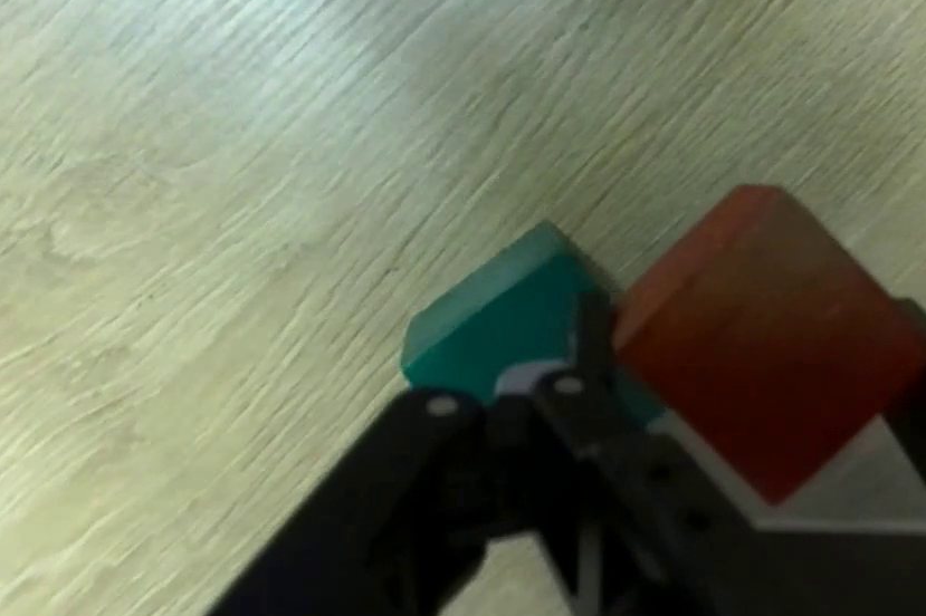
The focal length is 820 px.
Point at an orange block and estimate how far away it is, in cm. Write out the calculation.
Pixel: (772, 345)
Opposite edges: (674, 244), (855, 433)
Size in pixels = √((855 - 674)² + (433 - 244)²) = 262 px
Physical size ≈ 4.7 cm
Depth = focal length × physical size / size in pixels = 820 × 4.7 / 262 = 14.7 cm
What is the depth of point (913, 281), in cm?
26.2
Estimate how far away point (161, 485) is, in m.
0.237
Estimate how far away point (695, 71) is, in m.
0.241
